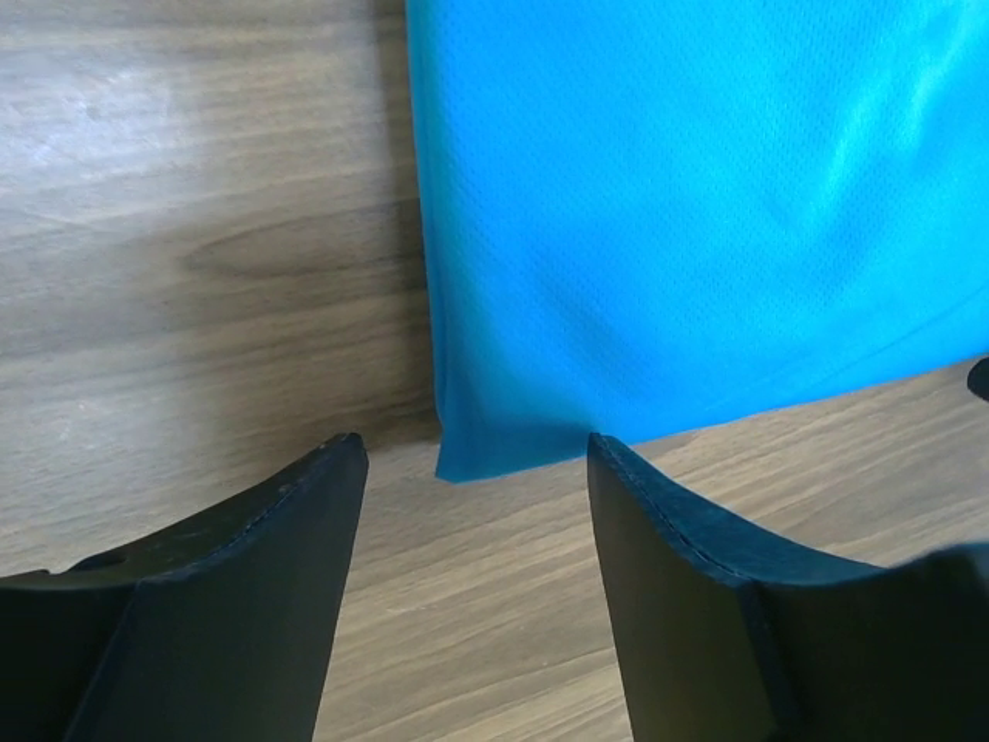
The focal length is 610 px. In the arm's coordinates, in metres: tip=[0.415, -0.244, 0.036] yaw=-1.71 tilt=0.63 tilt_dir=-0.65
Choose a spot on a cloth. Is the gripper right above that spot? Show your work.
Cloth: at (705, 212)
Going straight down, the gripper lands at: (475, 445)
Offset right in the image ≈ 0.050 m
Offset up in the image ≈ 0.055 m
Image right, in the arm's axes = (cos(yaw), sin(yaw)) = (cos(-1.71), sin(-1.71)) = (-0.139, -0.990)
Image up, in the arm's axes = (-sin(yaw), cos(yaw)) = (0.990, -0.139)
Move = offset right × image right + offset up × image up = 0.050 × (-0.139, -0.990) + 0.055 × (0.990, -0.139) = (0.048, -0.057) m
New position = tip + move = (0.415, -0.244) + (0.048, -0.057) = (0.463, -0.301) m
Length of the move = √(0.048² + (-0.057)²) = 0.075 m
Lined up (within 0.02 m)? 0.075 ≥ 0.02, so no
